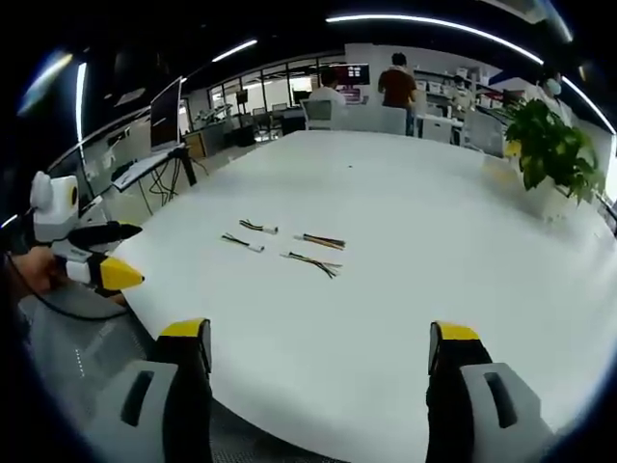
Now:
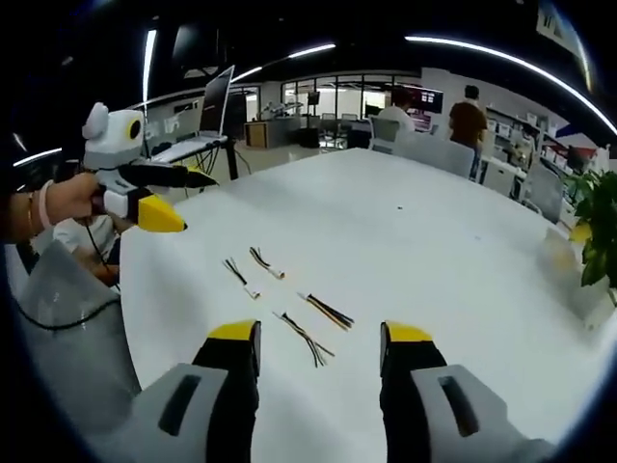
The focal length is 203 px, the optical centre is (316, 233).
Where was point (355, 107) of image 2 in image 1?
[283, 96]
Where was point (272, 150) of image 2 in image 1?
[212, 157]
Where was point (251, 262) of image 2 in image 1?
[245, 230]
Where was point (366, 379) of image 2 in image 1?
[373, 275]
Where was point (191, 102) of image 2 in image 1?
[123, 131]
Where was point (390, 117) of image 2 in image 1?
[321, 97]
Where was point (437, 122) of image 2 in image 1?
[367, 93]
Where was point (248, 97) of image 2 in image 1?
[179, 111]
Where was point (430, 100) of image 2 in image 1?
[357, 74]
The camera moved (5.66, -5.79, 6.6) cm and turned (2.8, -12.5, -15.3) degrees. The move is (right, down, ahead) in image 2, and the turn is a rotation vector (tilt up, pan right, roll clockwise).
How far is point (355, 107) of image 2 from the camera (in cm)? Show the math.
Same point in image 1: (283, 96)
Lens distortion: too large to triangulate
Depth ≈ 490.7 cm
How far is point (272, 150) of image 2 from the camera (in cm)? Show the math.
Same point in image 1: (212, 157)
Lens distortion: too large to triangulate
Depth ≈ 445.5 cm
